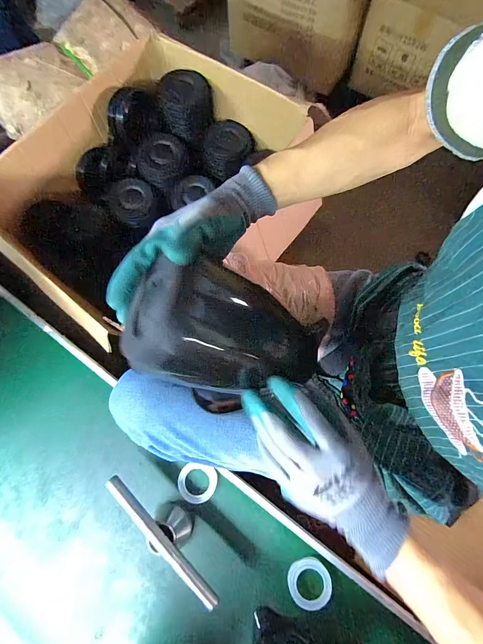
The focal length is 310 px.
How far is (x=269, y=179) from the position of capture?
1.097 ft

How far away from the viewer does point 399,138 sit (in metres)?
0.326

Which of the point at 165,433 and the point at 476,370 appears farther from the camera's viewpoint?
the point at 165,433

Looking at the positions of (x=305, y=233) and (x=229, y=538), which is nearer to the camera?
(x=229, y=538)

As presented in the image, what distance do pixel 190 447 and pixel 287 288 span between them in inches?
9.80

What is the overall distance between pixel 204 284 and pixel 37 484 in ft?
1.466

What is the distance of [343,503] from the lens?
0.286m

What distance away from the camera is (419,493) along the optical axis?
384 millimetres

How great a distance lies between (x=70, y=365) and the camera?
22.05 inches

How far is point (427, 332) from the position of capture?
305 millimetres

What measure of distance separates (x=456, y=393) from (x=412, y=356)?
61 millimetres

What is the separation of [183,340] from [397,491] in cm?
36.0

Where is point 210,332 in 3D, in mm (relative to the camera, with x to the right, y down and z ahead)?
(-29, 10, 290)

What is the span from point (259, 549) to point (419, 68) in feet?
5.961

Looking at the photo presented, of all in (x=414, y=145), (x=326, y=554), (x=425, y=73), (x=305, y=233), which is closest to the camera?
(x=414, y=145)

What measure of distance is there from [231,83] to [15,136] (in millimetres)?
648

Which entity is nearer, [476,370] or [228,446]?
[476,370]

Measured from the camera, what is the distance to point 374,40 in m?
1.240

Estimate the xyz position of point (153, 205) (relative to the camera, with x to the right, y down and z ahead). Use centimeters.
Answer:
(-23.5, -31.0, 82.7)

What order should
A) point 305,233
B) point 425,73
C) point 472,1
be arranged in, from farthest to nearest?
point 425,73 → point 472,1 → point 305,233

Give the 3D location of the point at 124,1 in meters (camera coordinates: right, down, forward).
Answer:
(-0.345, -0.948, 0.920)

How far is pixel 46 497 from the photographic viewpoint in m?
0.475

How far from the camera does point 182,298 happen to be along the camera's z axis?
273mm
